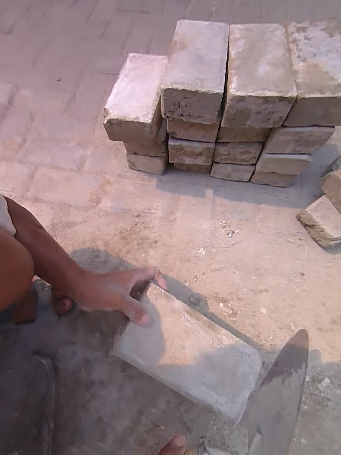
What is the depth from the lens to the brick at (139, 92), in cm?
43.5
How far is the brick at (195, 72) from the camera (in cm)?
37.6
